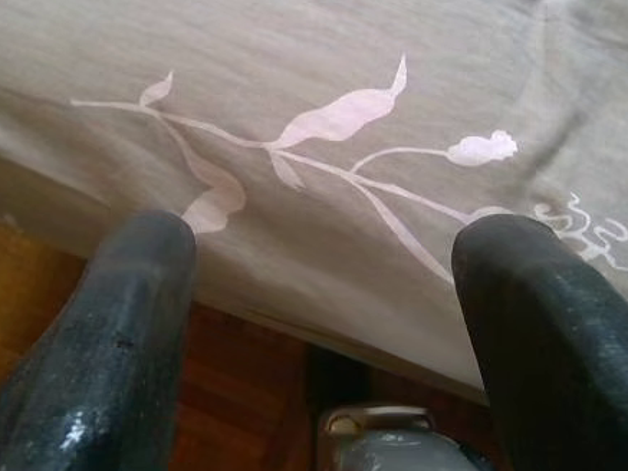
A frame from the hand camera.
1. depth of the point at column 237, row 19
Around 26.3cm.
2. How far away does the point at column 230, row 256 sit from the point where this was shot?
The point at column 230, row 256 sits about 27.8cm away.
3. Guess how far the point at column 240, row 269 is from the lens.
Roughly 28.1cm from the viewpoint.
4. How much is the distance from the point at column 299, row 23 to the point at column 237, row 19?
roughly 2.9cm
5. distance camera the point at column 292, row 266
Maybe 27.3cm.
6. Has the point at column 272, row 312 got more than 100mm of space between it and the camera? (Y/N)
Y
